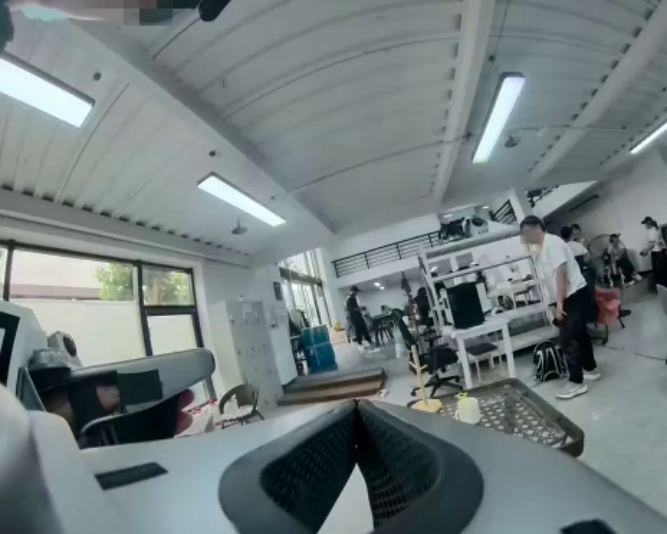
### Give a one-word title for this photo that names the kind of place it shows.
Workshop

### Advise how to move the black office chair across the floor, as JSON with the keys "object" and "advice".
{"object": "black office chair", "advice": "Hold it by the backrest and roll it slowly on its wheels, keeping clear of people and furniture."}

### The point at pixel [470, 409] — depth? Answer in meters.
0.62 m

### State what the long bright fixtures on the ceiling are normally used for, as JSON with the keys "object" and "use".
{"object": "ceiling lights", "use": "lighting up the room"}

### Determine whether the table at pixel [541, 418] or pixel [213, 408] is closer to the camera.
the table at pixel [541, 418]

